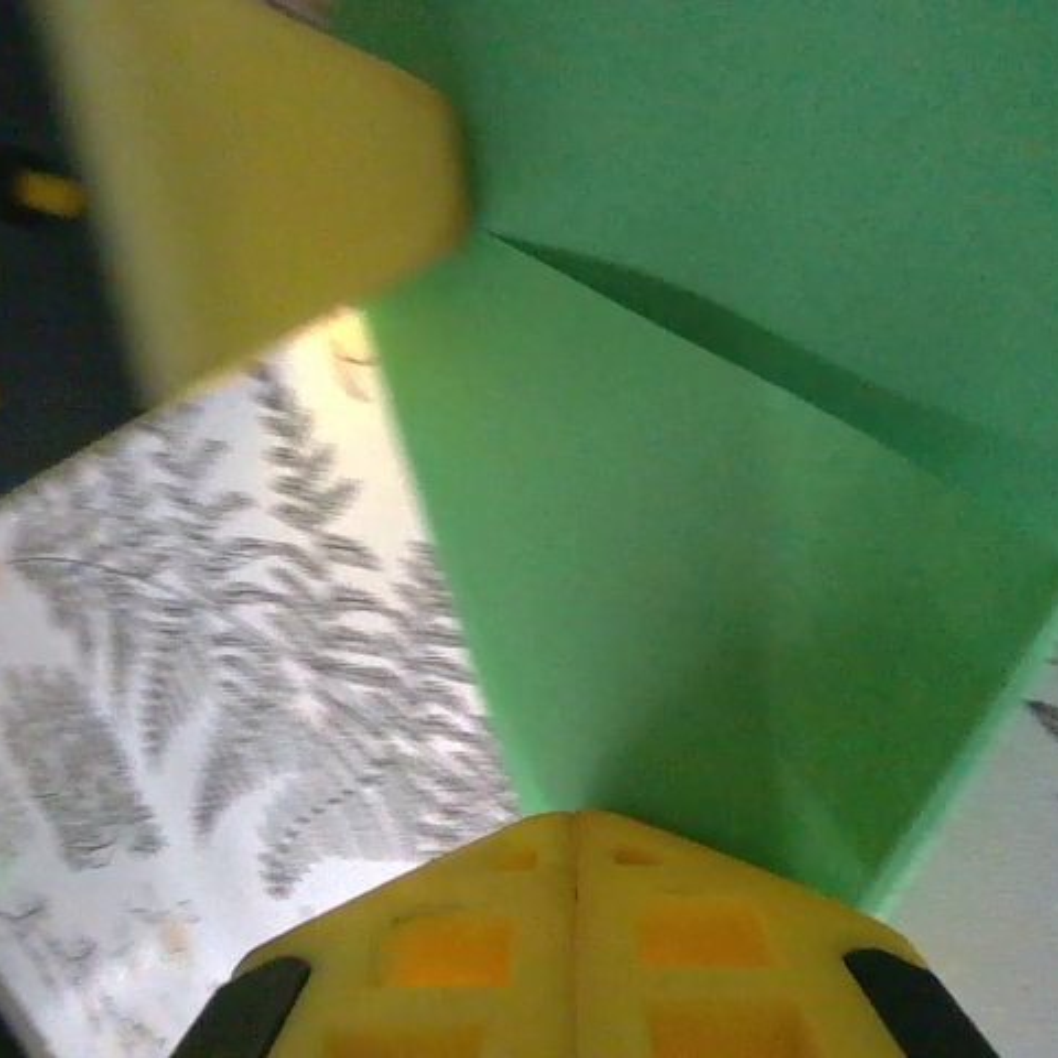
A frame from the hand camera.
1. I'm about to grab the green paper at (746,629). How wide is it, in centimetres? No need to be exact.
7 centimetres.
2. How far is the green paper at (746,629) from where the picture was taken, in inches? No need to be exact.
3 inches.
